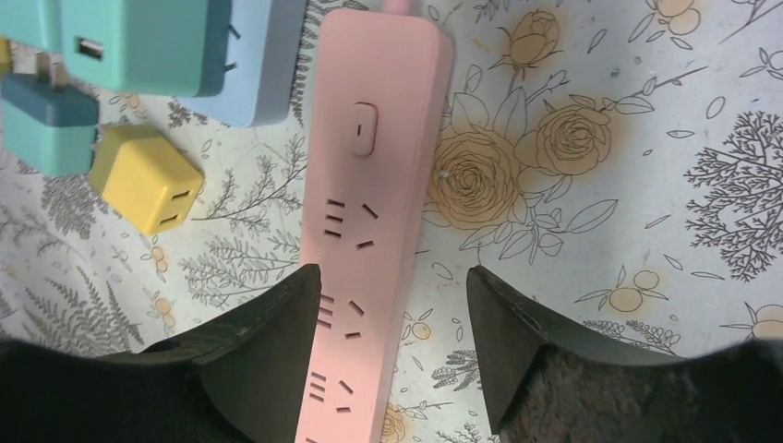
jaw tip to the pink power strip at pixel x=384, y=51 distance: 0.078 m
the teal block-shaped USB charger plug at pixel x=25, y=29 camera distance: 0.198 m
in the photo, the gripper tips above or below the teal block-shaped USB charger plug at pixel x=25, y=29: Below
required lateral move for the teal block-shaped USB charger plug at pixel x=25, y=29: Left
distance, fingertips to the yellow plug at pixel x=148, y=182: 0.134 m
